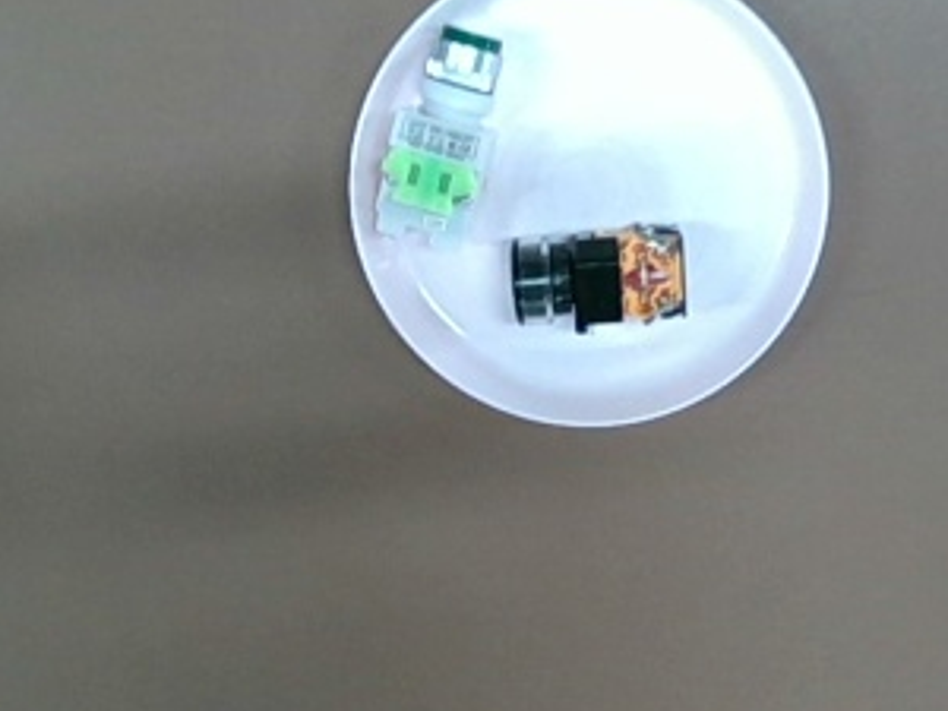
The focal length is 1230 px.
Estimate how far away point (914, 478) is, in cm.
51.3
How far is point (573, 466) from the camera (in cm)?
51.3
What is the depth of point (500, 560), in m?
0.523
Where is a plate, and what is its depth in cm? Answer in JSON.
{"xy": [655, 102], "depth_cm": 47.8}
